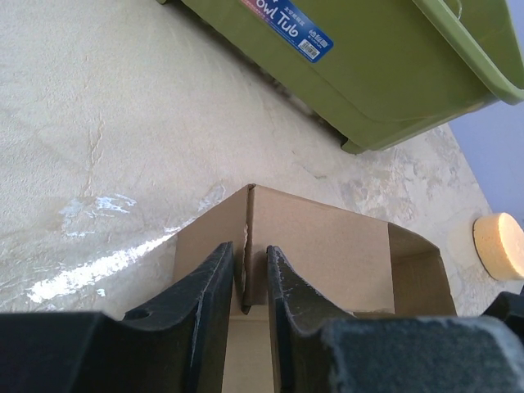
Vertical direction of the box near column 379, row 270 from the green bin near column 408, row 65 in the frame: down
As seen in the photo, from the box near column 379, row 270 the gripper is off to the left.
Looking at the image, the blue label near column 288, row 20 is positioned relative to the box near column 379, row 270 in this vertical direction: up.
The horizontal direction the blue label near column 288, row 20 must move in the image to reach the green bin near column 408, row 65 is right.
